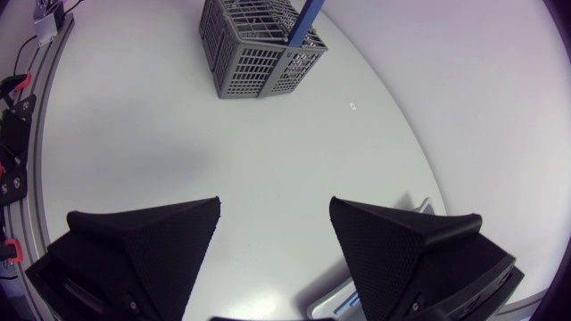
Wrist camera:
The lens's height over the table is 25.1 cm.
